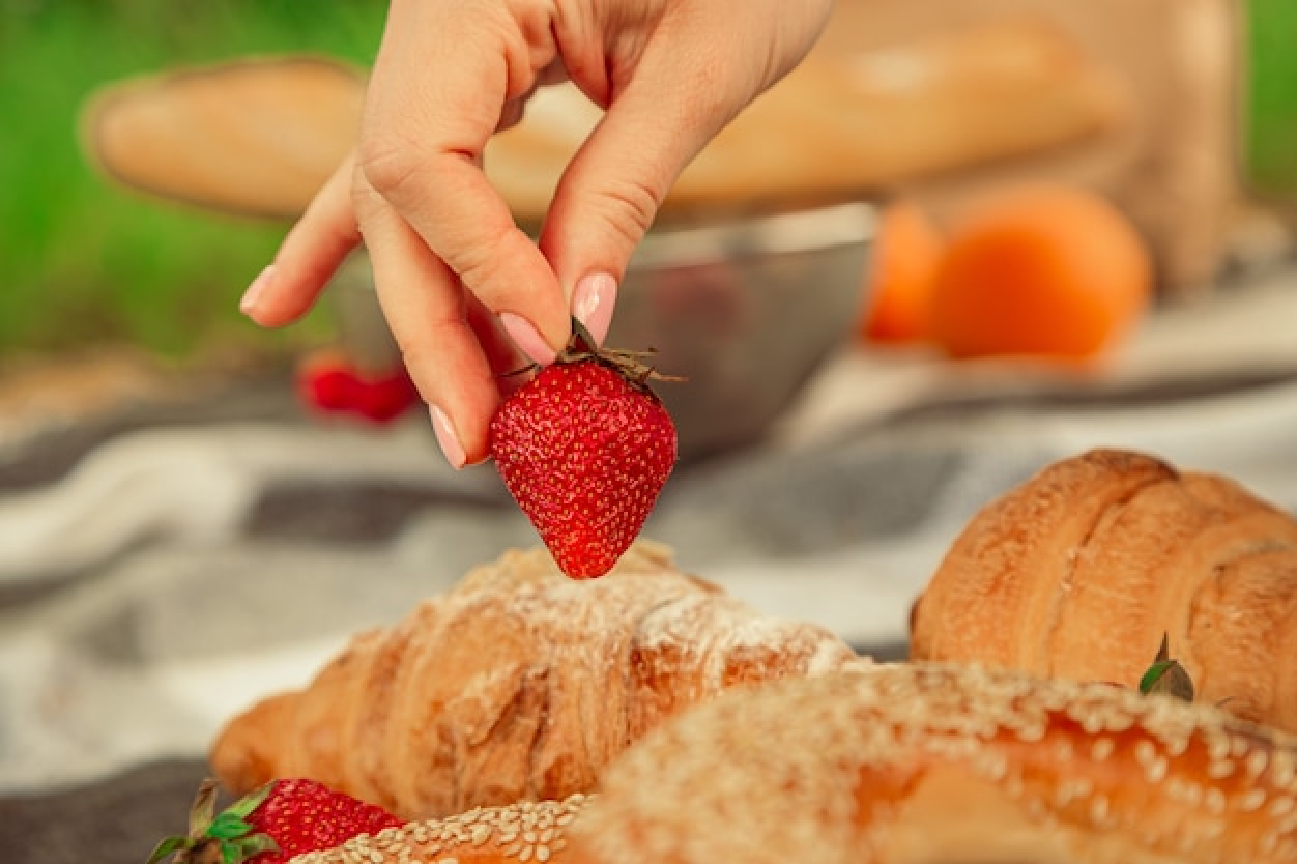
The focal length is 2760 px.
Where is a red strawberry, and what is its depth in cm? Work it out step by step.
Location: (585, 452)
Opposite edges: (583, 577), (587, 332)
Apparent size = √((587 − 583)² + (577 − 332)²) = 245 px
Real size ≈ 4.1 cm
Distance from the camera = focal length × real size / apparent size = 2760 × 4.1 / 245 = 46.2 cm
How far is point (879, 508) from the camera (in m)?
0.84
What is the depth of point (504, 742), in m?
0.52
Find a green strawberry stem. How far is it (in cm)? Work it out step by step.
Location: (612, 357)
Opposite edges: (568, 340), (682, 380)
Apparent size = √((682 − 568)² + (380 − 340)²) = 121 px
Real size ≈ 2.1 cm
Distance from the camera = focal length × real size / apparent size = 2760 × 2.1 / 121 = 47.9 cm
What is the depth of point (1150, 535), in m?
0.51
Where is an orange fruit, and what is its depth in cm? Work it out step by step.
Location: (1041, 276)
Opposite edges: (931, 299), (1148, 253)
Apparent size = √((1148 − 931)² + (299 − 253)²) = 222 px
Real size ≈ 8.0 cm
Distance from the camera = focal length × real size / apparent size = 2760 × 8.0 / 222 = 99.5 cm
